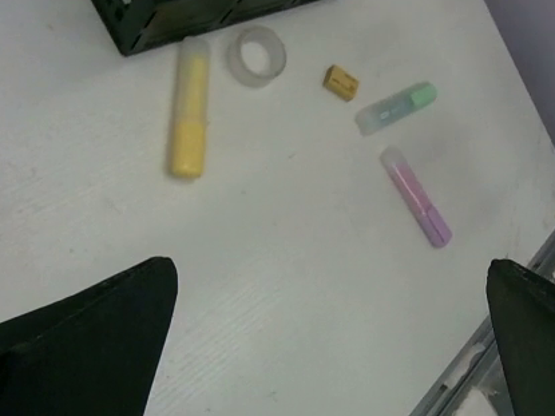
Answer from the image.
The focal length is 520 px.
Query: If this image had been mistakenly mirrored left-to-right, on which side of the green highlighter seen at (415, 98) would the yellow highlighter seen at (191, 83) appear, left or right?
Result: right
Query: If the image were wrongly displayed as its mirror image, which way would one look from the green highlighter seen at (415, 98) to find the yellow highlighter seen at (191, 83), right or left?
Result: right
